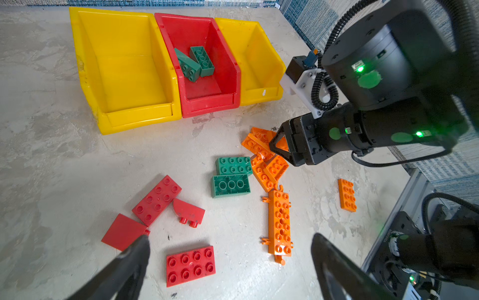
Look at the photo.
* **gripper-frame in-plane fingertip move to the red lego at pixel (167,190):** 9.2 centimetres to the left / 8.3 centimetres down
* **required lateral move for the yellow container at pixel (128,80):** Left
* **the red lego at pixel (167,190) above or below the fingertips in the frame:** Above
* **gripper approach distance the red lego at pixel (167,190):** 13.7 centimetres
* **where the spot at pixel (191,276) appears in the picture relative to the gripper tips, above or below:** Below
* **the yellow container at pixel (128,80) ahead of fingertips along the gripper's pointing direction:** 27.6 centimetres
